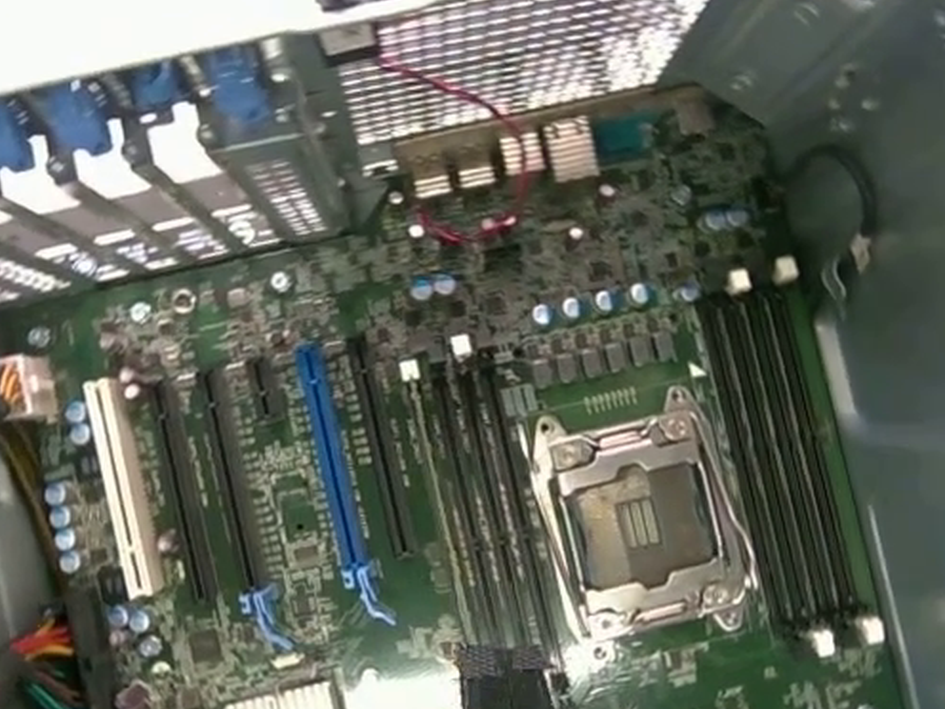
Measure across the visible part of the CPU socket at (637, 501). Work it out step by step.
Physical size ~ 8.2 cm
Edges: (621, 426), (665, 623)
Apparent size = sqrt((665 - 621)**2 + (623 - 426)**2) = 202 px
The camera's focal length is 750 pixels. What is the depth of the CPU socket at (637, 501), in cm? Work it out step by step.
Distance from the camera = focal length * physical size / apparent size = 750 * 8.2 / 202 = 30.4 cm
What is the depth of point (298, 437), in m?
0.306
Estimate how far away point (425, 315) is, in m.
0.309
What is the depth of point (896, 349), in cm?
26.8
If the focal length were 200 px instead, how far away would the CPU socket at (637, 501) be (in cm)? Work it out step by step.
Distance from the camera = focal length * physical size / apparent size = 200 * 8.2 / 202 = 8.1 cm
